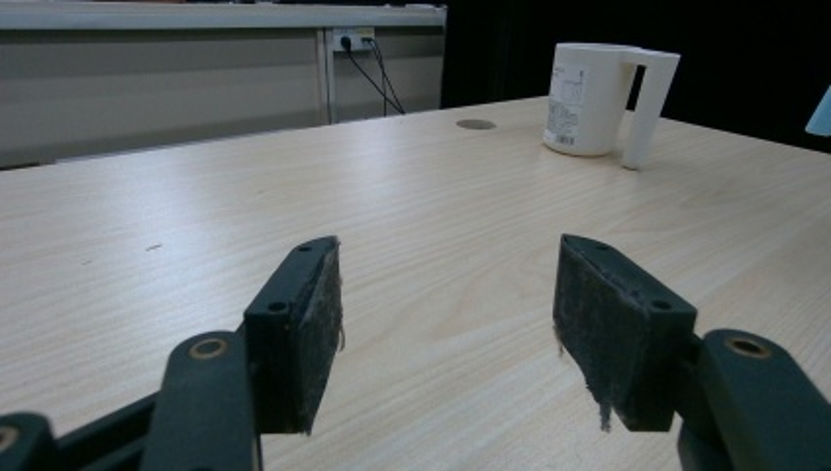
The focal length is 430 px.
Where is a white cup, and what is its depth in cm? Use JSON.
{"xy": [592, 75], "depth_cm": 37.4}
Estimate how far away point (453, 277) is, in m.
0.230
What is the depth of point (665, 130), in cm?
52.4
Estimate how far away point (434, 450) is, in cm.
14.1
